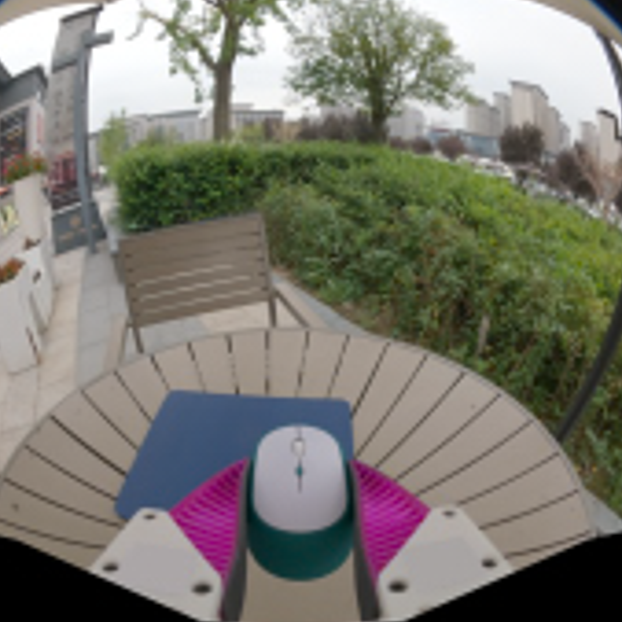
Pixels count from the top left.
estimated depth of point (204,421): 14.8 in
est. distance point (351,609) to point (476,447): 9.9 in
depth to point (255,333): 22.2 in
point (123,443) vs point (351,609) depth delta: 6.0 in
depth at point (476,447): 13.4 in
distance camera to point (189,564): 2.5 in
